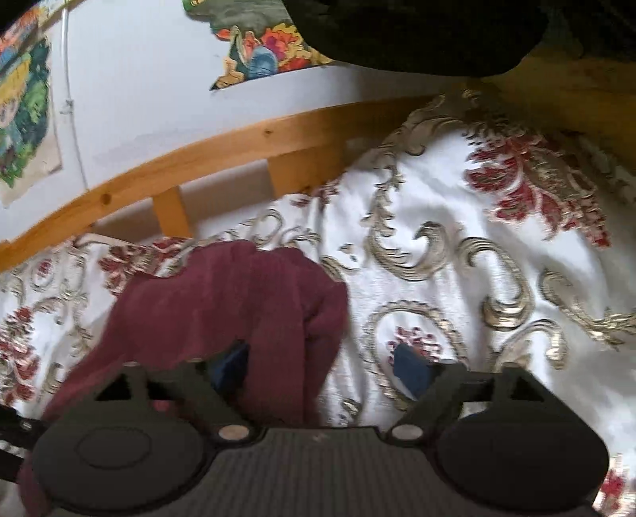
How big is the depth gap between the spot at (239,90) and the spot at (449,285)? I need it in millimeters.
213
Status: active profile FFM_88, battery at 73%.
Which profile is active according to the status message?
The active profile is FFM_88.
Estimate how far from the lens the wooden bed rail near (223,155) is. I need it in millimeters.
386
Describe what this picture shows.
A black gripper points at a crumpled maroon cloth lying on shiny white fabric with red and gold patterns, with a curved wooden rail and a wall with colourful pictures behind.
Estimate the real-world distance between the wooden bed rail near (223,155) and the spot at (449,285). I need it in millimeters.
353
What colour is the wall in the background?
White
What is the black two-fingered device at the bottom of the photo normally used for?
It is normally used for gripping and picking up objects.
